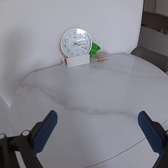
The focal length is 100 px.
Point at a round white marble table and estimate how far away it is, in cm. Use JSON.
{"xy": [99, 93], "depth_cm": 57.7}
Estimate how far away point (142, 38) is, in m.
2.20
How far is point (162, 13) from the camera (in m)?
1.32
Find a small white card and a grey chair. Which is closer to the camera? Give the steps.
Small white card: pixel (78, 61), depth ≈ 80.0 cm
Grey chair: pixel (151, 58), depth ≈ 95.8 cm
Comparison: 80.0 < 95.8
Closer to the camera: small white card
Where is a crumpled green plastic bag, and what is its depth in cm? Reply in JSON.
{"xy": [95, 49], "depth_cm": 82.4}
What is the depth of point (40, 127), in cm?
7.5
